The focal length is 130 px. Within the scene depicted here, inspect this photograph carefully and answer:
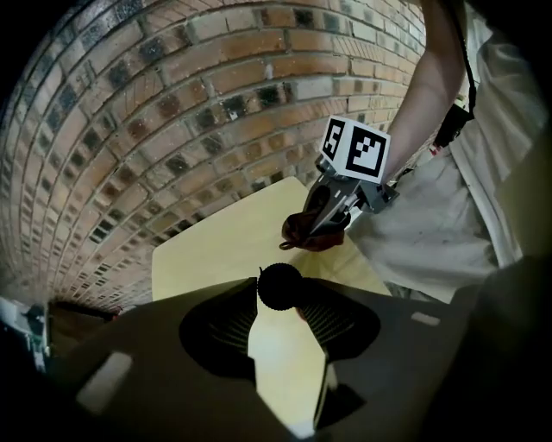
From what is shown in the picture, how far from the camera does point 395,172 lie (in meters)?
0.164

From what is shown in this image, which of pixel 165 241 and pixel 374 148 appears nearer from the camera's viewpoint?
pixel 374 148

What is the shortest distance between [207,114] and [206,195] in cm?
21.9

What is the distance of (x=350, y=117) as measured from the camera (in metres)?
0.348

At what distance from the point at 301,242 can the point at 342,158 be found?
13.0 centimetres

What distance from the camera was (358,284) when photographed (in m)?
0.240

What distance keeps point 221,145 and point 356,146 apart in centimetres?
28.5

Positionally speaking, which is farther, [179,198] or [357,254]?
[179,198]

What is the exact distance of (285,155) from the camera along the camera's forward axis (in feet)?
1.231

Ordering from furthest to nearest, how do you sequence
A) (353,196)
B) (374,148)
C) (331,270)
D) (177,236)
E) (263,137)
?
(177,236) > (263,137) > (331,270) > (353,196) > (374,148)

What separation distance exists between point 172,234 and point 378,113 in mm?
930

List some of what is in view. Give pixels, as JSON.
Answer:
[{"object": "small yellow bottle", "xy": [285, 363]}]

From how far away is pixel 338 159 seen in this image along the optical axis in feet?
0.444

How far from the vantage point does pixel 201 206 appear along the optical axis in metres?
0.374

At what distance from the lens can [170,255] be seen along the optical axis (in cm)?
35.5

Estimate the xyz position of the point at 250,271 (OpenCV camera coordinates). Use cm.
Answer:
(-6.6, 12.9, 29.6)

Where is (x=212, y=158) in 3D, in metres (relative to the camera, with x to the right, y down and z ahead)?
(-0.161, -0.147, 0.286)

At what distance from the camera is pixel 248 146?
0.305 m
